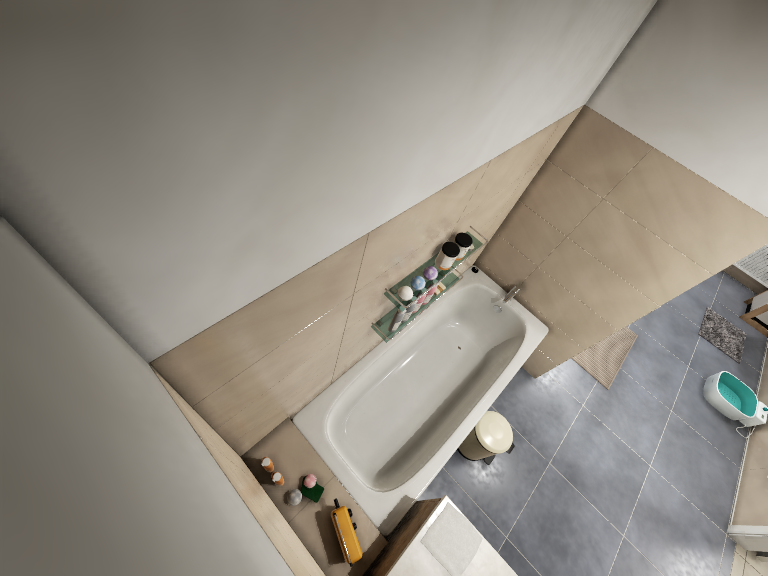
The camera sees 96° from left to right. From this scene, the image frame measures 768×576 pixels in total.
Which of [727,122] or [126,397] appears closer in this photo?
[126,397]

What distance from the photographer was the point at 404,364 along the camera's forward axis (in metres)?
2.520

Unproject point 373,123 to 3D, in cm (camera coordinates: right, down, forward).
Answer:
(-1.8, -28.7, 59.9)

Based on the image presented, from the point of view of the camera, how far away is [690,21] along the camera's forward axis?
4.149ft

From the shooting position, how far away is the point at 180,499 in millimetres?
225

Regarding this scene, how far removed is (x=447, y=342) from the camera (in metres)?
2.700

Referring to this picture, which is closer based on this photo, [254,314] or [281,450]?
[254,314]

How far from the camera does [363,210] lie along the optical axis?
31.18 inches

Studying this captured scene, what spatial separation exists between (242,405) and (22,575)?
116.1 centimetres

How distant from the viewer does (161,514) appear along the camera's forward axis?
0.175 meters

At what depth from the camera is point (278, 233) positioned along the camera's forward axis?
62.2 cm

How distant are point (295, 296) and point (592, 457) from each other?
277.0 centimetres

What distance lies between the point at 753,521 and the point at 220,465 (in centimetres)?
364.4

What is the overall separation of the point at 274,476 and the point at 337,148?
4.563 ft

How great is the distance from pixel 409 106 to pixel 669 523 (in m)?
3.321

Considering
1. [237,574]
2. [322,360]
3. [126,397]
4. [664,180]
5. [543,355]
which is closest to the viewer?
[237,574]

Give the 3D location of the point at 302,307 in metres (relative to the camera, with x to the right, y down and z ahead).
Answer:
(-0.219, 0.052, 0.922)

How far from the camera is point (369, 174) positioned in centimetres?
70.4

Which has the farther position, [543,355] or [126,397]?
[543,355]

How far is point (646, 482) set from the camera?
8.354 ft

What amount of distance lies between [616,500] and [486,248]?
200.8 centimetres

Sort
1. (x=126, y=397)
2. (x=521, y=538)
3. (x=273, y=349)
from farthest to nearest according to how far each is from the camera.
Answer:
(x=521, y=538) → (x=273, y=349) → (x=126, y=397)

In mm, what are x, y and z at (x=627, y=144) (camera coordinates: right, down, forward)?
(1126, -664, 1585)
